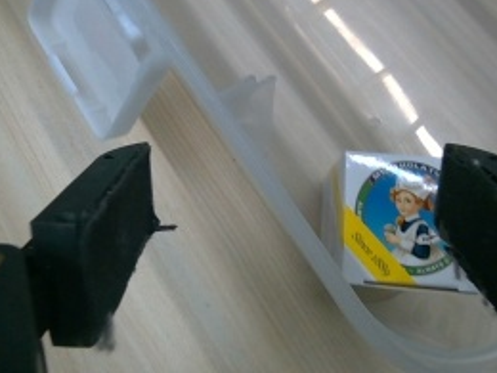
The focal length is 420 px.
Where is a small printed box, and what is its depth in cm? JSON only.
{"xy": [387, 247], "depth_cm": 13.6}
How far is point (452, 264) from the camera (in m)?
0.135
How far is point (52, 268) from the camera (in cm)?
6.7
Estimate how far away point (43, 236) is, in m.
0.066
